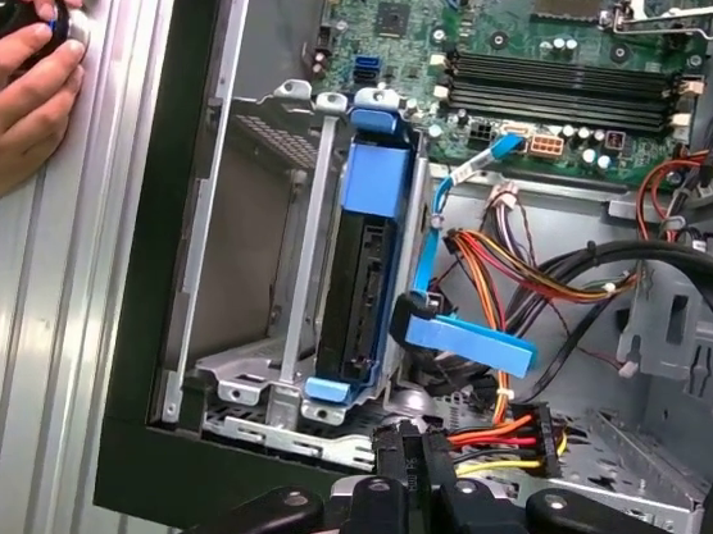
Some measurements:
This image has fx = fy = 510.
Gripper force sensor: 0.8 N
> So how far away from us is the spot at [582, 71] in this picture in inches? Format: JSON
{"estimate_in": 12.2}
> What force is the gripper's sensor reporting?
The gripper's sensor is reporting a force of 0.8 N.
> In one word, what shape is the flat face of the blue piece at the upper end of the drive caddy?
Rectangle
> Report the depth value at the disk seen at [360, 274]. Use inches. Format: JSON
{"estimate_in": 7.9}
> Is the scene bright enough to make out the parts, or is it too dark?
The scene is bright enough to make out the parts clearly.
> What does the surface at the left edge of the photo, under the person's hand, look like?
It is a silvery, metallic-looking surface with long parallel grooves.
